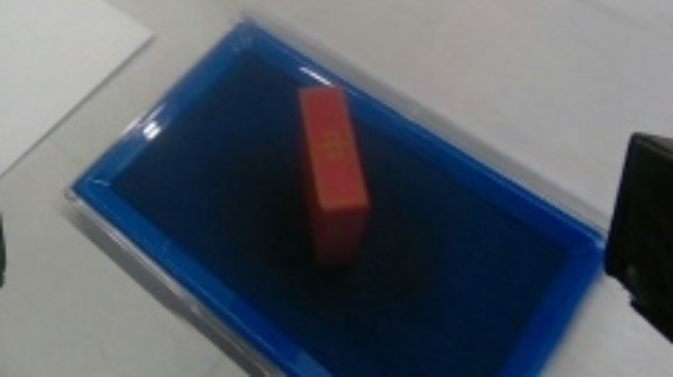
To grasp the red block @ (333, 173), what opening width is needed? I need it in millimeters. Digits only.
12
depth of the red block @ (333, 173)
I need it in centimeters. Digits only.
13.6
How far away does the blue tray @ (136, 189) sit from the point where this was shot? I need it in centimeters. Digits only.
18.5
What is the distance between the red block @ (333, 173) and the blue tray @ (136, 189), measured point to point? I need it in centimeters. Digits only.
7.2
